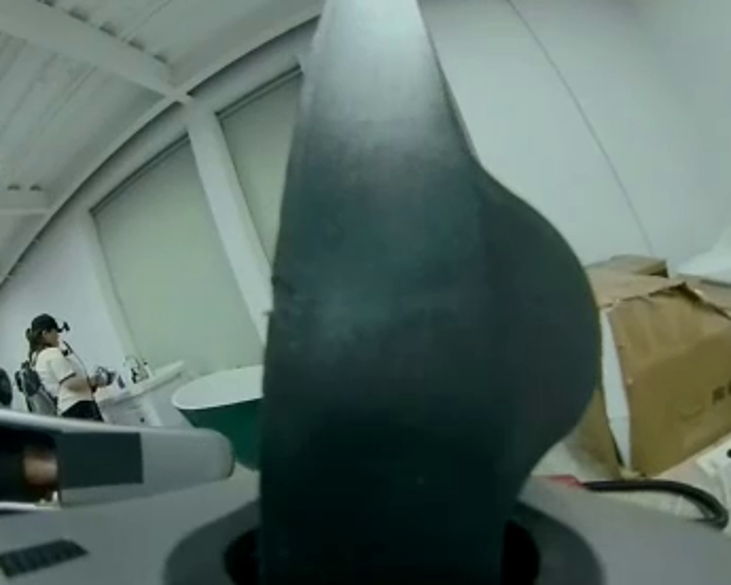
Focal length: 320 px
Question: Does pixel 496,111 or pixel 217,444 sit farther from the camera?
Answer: pixel 496,111

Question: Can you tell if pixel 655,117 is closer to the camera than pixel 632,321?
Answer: no

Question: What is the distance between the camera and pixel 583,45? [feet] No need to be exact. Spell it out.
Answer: five feet

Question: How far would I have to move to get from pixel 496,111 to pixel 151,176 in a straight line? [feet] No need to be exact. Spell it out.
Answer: nine feet

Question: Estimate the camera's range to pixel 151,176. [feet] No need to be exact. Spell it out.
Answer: eight feet

